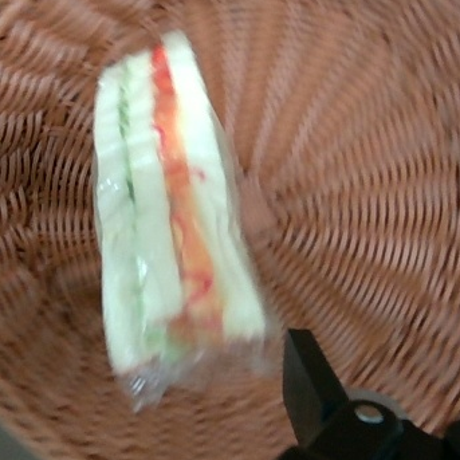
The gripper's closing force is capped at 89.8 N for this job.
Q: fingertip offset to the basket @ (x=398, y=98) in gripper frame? Right 12.4 centimetres, up 7.1 centimetres, forward 10.5 centimetres.
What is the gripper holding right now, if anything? Nothing.
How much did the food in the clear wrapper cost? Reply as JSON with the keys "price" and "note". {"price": null, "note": "The photo doesn't show what it cost, so I can't tell."}
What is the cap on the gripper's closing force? The closing force is capped at 89.8 N.
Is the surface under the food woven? Yes, it is woven.
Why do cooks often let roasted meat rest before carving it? Resting helps the meat keep more of its juices when it is cut.
